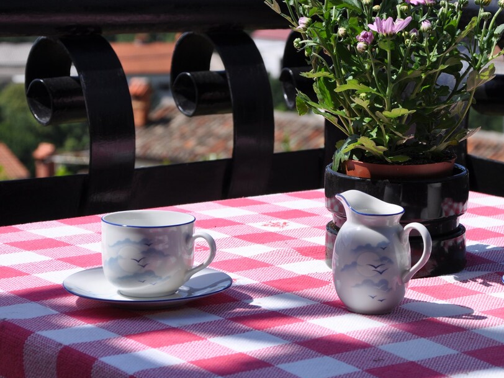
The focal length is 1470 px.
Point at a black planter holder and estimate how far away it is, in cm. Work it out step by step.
Position in the image: (417, 208)
Opposite edges: (324, 189), (465, 228)
Span in the image = √((465 - 324)² + (228 - 189)²) = 146 px
Physical span ≈ 13.9 cm
Distance from the camera = focal length × physical span / span in the image = 1470 × 13.9 / 146 = 140.0 cm
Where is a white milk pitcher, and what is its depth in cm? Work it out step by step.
Position in the image: (375, 254)
Opposite edges: (373, 313), (375, 197)
Span in the image = √((375 - 373)² + (313 - 197)²) = 116 px
Physical span ≈ 10.1 cm
Distance from the camera = focal length × physical span / span in the image = 1470 × 10.1 / 116 = 128.0 cm
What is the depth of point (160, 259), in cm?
129.1
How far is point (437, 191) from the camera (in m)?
1.405
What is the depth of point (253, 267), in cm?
143.9
